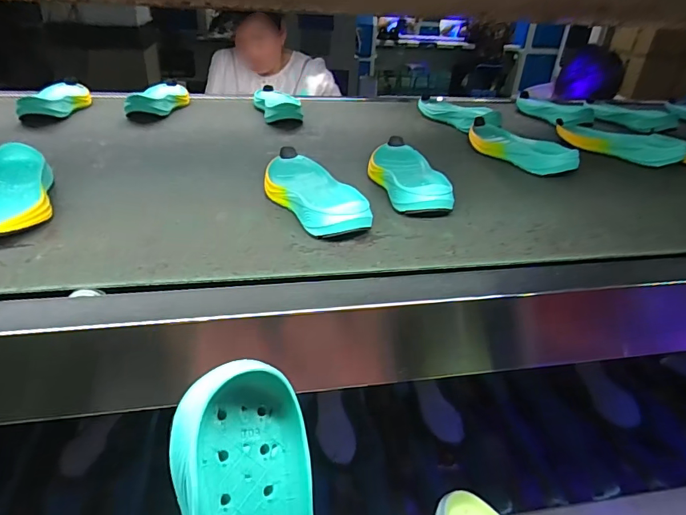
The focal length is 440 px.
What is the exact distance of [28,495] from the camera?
0.670 metres

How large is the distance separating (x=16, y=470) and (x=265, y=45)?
1.281m

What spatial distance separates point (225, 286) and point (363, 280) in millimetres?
125

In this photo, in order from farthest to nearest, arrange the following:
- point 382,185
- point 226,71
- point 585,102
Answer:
point 226,71
point 585,102
point 382,185

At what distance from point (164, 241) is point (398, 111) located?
69.5cm

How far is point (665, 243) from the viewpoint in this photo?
518mm

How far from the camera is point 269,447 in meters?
0.255

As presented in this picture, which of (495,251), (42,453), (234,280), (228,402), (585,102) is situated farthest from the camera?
(585,102)

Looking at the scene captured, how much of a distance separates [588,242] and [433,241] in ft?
0.563

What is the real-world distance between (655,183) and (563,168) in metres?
0.194

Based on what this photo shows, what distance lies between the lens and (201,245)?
44.3 centimetres

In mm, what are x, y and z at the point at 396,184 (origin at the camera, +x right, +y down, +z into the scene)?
(66, -90, 545)

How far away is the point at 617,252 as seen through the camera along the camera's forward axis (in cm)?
47.8

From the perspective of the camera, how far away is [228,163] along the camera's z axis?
2.147 feet

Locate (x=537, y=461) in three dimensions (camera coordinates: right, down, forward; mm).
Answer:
(347, 365, 790)

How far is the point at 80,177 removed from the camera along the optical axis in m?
0.576

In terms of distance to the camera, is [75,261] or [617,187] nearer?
[75,261]

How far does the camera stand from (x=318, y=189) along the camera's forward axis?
1.780ft

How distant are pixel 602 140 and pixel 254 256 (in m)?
0.698

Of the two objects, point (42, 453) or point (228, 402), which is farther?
point (42, 453)

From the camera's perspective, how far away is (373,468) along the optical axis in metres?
0.763

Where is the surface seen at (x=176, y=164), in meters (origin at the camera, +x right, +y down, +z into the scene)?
(-0.240, -0.133, 0.636)

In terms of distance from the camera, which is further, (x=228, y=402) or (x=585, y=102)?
(x=585, y=102)
